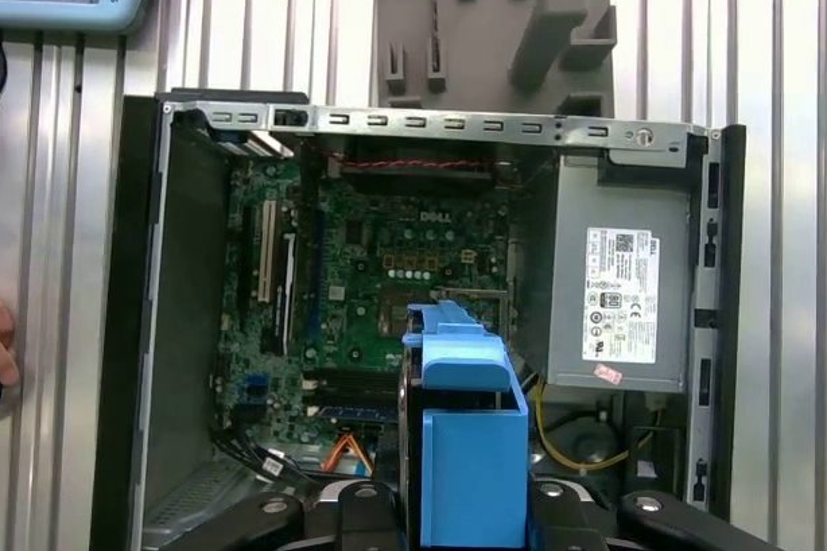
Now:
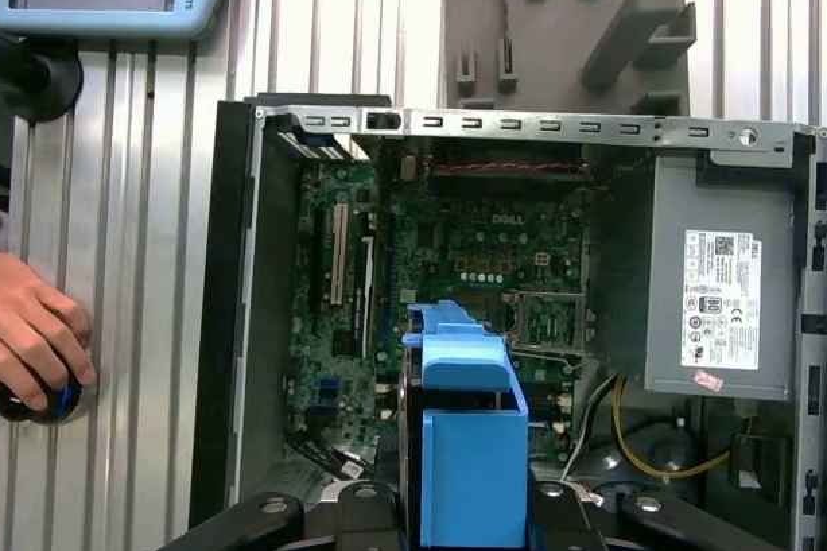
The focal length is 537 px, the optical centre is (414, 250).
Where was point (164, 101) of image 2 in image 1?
[93, 95]
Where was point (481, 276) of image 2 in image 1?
[408, 273]
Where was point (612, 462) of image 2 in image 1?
[537, 456]
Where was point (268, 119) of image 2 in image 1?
[178, 114]
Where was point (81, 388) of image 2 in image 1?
[2, 388]
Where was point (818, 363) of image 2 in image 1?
[709, 356]
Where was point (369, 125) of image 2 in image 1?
[277, 122]
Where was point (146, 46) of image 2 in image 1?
[73, 39]
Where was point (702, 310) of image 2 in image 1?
[603, 305]
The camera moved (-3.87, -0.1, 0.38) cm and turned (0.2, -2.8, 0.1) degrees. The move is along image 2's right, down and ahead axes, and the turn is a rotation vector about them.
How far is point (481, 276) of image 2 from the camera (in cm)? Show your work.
Match in image 1: (408, 273)
Lens distortion: small
Without the rotation = (408, 273) rotated by (-0.2, 2.8, -0.1) degrees = (434, 275)
Disparity in x = 434 - 481 = -47 px
Pixels from centre = 434 - 414 = 20 px
Depth = (focal length * move right - pixels from centre * move ahead) / disparity = (537 * (-3.87) - 20 * 0.38) / (-47) = (-2078.19 - 7.6) / (-47) = -2085.79 / (-47) = 44.4 cm
